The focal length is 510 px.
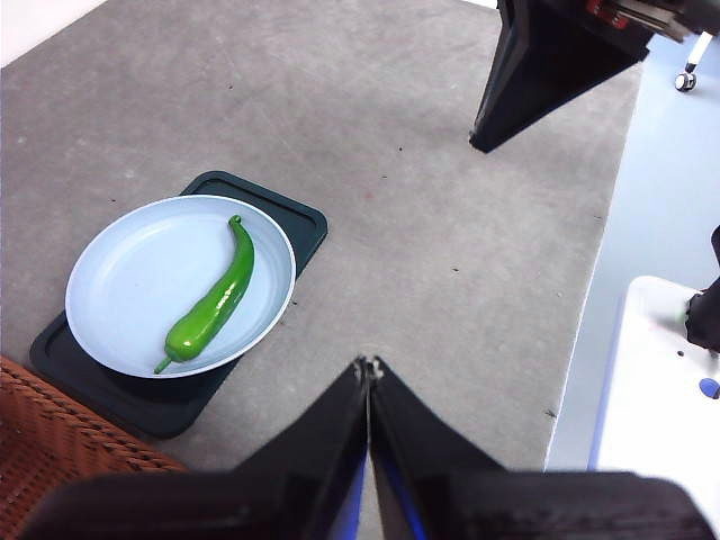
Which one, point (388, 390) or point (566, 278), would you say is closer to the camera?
point (388, 390)

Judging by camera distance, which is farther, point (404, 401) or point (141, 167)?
point (141, 167)

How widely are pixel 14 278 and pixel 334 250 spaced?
0.31 m

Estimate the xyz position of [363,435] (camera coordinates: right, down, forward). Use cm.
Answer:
(-0.1, 3.7, 11.5)

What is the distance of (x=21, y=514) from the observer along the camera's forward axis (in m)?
0.37

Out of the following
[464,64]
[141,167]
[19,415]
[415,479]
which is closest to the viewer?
[415,479]

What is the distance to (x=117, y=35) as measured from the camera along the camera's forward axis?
28.87 inches

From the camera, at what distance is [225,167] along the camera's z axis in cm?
59.4

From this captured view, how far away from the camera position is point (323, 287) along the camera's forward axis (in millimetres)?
504

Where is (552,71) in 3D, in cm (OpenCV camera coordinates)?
(7.3, -7.9, 20.3)

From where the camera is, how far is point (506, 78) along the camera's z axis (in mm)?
206

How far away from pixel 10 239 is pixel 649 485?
61.5cm

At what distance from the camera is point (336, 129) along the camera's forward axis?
0.64m

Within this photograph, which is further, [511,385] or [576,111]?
[576,111]

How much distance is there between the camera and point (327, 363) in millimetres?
454

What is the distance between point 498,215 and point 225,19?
0.52 m

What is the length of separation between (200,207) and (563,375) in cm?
39.2

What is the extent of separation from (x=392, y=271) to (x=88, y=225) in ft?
1.05

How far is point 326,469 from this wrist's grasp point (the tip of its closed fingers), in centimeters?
5.4

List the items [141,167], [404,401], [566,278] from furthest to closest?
[141,167], [566,278], [404,401]

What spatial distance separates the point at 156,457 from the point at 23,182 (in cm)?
39.4

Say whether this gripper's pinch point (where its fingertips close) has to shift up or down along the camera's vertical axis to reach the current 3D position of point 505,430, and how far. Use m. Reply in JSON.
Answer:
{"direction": "down", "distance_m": 0.107}

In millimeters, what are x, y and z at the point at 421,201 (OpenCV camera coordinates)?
(60, -78, 577)

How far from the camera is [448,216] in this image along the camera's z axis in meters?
0.57

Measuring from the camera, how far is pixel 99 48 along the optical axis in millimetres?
712

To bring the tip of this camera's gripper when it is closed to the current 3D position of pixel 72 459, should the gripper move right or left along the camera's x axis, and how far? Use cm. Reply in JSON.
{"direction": "left", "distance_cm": 22.2}

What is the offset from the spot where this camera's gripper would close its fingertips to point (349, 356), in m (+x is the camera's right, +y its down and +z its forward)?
(-0.017, 0.050, 0.327)
